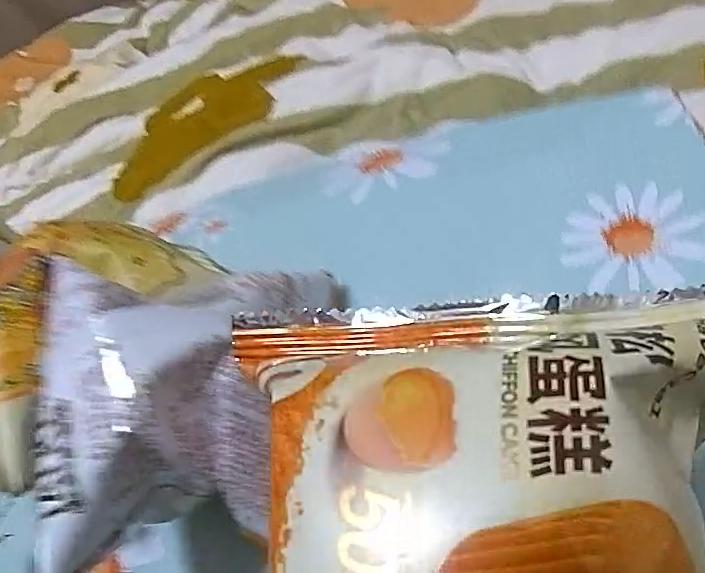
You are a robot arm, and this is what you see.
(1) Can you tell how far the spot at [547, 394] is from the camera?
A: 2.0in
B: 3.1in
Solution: B
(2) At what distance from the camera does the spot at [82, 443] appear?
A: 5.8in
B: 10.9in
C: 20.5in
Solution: A
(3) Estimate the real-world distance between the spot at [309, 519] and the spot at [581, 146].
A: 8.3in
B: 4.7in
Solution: A
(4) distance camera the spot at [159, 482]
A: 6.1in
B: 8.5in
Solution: A
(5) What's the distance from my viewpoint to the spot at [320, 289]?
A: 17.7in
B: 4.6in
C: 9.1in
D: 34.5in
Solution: C
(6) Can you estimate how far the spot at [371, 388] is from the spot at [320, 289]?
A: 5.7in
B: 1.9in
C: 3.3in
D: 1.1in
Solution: A
